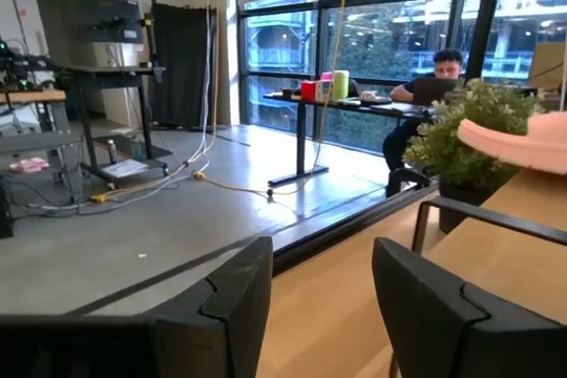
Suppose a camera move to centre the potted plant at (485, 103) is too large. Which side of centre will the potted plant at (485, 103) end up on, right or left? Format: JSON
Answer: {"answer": "left"}
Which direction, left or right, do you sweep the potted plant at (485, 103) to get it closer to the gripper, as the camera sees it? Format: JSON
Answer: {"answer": "left"}
